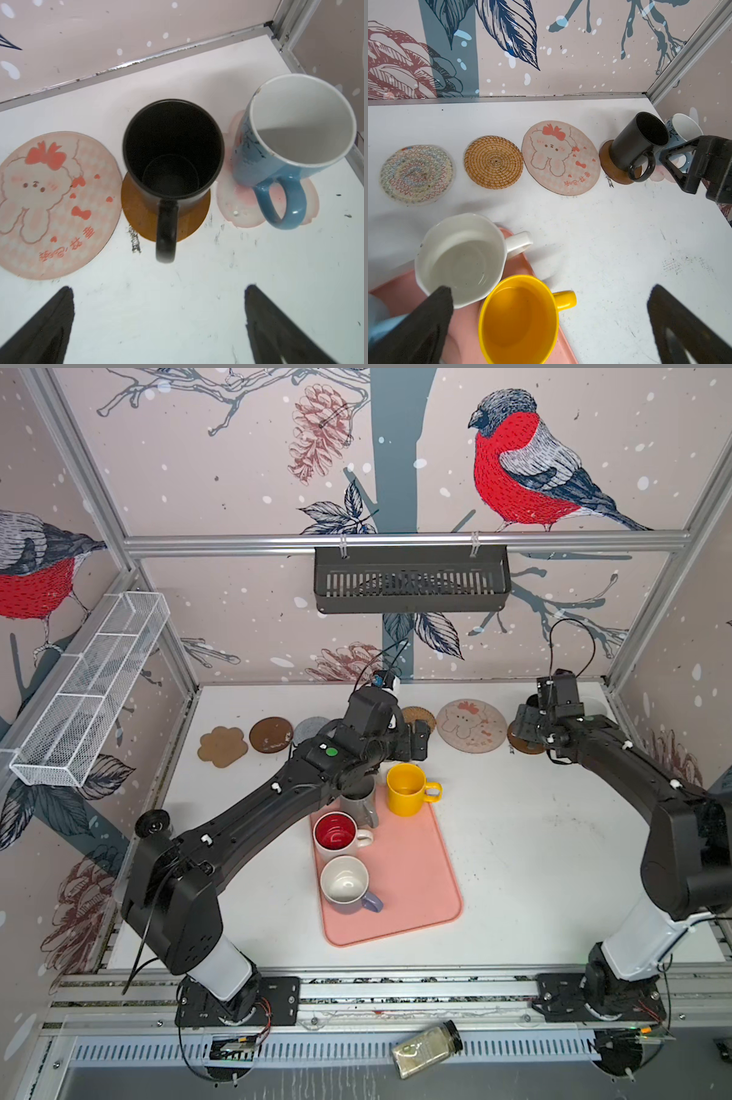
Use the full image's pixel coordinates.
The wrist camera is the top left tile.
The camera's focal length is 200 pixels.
Compute the displacement from the fingertips to the blue handled mug seen at (247, 164) in the end-effector frame.
Answer:
Using the gripper's own axes, the move from the fingertips to the blue handled mug seen at (247, 164) is 8.6 cm to the right, 1.1 cm up and 11.8 cm forward.
Is the dark brown disc coaster seen at (133, 205) rightward of where the gripper currently is? Reply YES or NO.
Answer:
NO
closer to the fingers: the pink flower-shaped coaster seen at (231, 202) or the large pink cartoon round coaster seen at (51, 205)
Answer:
Relative to the fingertips, the closer of the pink flower-shaped coaster seen at (231, 202) and the large pink cartoon round coaster seen at (51, 205) is the pink flower-shaped coaster.
Please report the distance between the lens and the dark brown disc coaster seen at (133, 205).
Answer:
From the viewpoint of this photo, the dark brown disc coaster seen at (133, 205) is 24.5 cm away.
